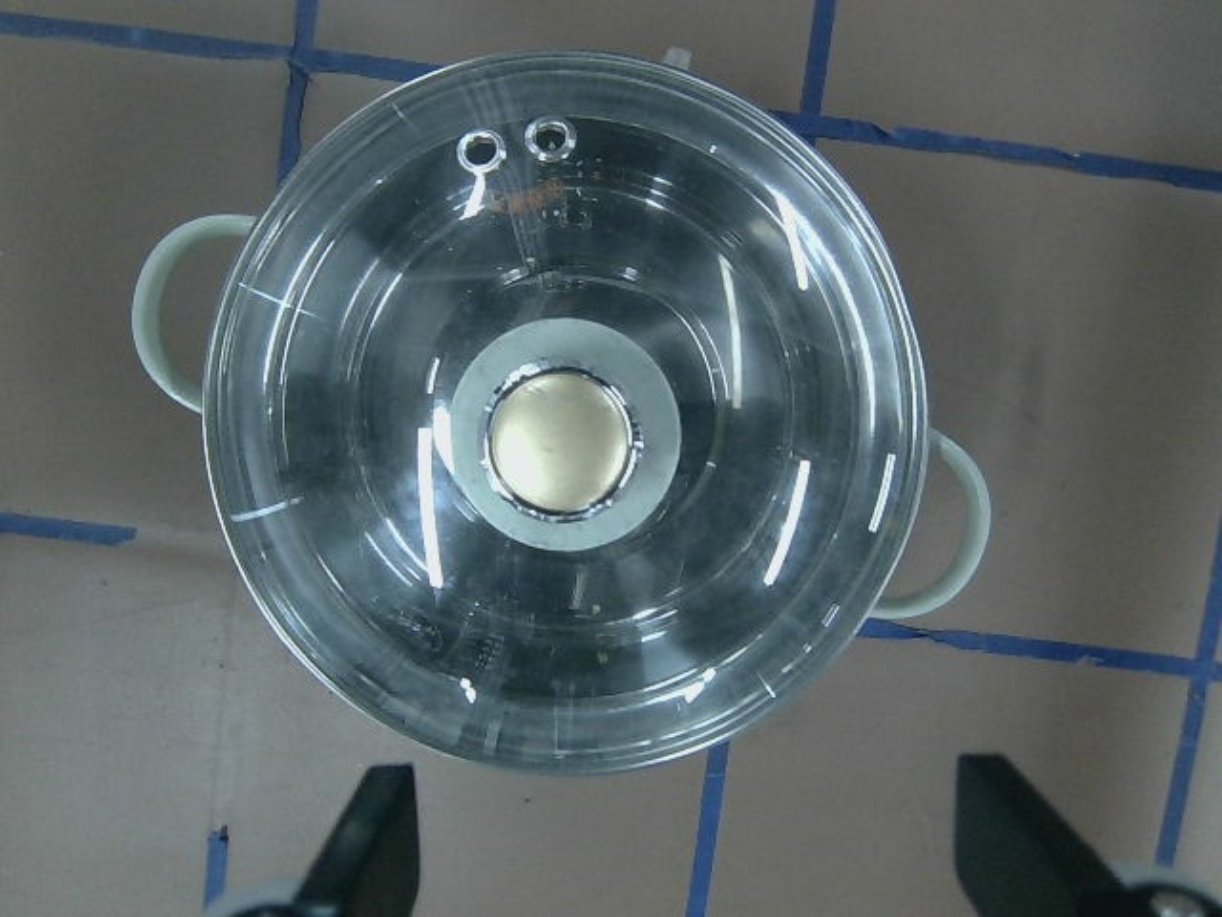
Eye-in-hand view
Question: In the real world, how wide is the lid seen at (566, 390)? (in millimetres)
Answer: Something like 241mm.

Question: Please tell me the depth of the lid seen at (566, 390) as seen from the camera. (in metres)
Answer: Approximately 0.237m.

